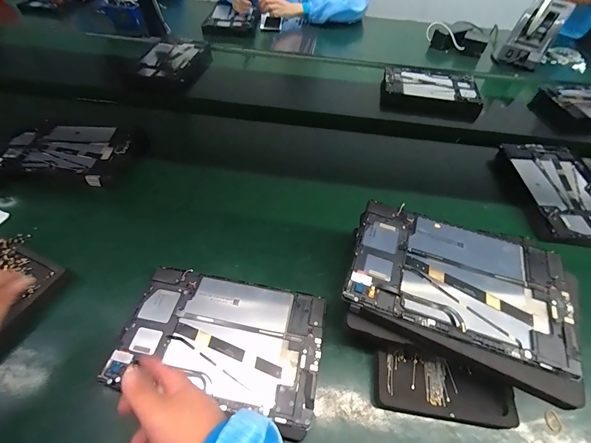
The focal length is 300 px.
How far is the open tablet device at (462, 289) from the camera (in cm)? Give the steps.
Edges: (355, 247), (576, 319)
True size ≈ 27.0 cm
Apparent size = √((576 - 355)² + (319 - 247)²) = 232 px
Distance = focal length · true size / apparent size = 300 · 27.0 / 232 = 34.9 cm
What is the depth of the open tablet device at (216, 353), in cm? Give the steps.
Edges: (121, 331), (316, 388)
True size ≈ 25.2 cm
Apparent size = √((316 - 121)² + (388 - 331)²) = 203 px
Distance = focal length · true size / apparent size = 300 · 25.2 / 203 = 37.2 cm
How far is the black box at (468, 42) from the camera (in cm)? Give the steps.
Edges: (432, 35), (486, 46)
True size ≈ 17.0 cm
Apparent size = √((486 - 432)² + (46 - 35)²) = 55 px
Distance = focal length · true size / apparent size = 300 · 17.0 / 55 = 92.7 cm
